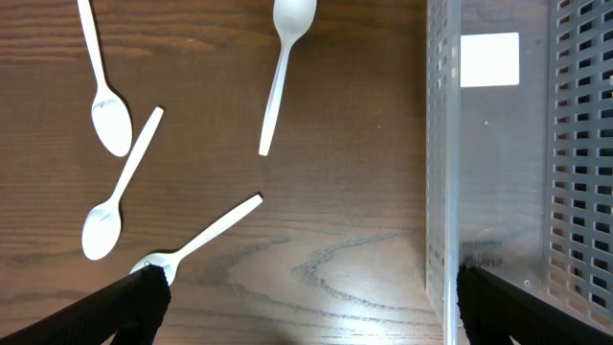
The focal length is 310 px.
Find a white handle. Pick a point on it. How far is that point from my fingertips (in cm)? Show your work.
Where the fingertips would meet: pixel (305, 283), depth ≈ 9.5 cm
White handle: pixel (146, 135), depth ≈ 29.9 cm
Ahead = object depth - fingertip depth = 29.9 - 9.5 = 20.4 cm
Right of the fingertips ≈ -15.6 cm
Down from the fingertips ≈ -7.0 cm
Distance = sqrt(ahead^2 + right^2 + down^2) = sqrt(20.4^2 + (-15.6)^2 + (-7.0)^2) = 26.6 cm
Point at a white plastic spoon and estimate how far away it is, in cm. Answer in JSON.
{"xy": [167, 260], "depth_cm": 30.4}
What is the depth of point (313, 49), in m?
0.285
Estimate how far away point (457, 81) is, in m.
0.199
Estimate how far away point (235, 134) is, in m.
0.294
